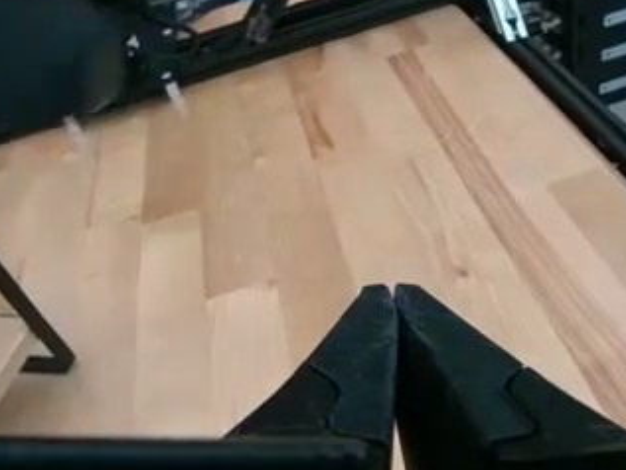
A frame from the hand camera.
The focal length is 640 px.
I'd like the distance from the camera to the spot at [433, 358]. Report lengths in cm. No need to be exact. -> Estimated at 8 cm.
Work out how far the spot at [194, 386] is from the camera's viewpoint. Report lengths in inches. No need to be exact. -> Its depth is about 15 in.
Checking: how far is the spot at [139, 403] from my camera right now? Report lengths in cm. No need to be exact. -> It's 37 cm away.
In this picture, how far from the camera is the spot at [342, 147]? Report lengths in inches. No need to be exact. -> About 20 in.
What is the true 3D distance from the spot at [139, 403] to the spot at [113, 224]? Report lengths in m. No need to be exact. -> 0.18 m
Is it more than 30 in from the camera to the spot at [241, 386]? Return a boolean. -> False
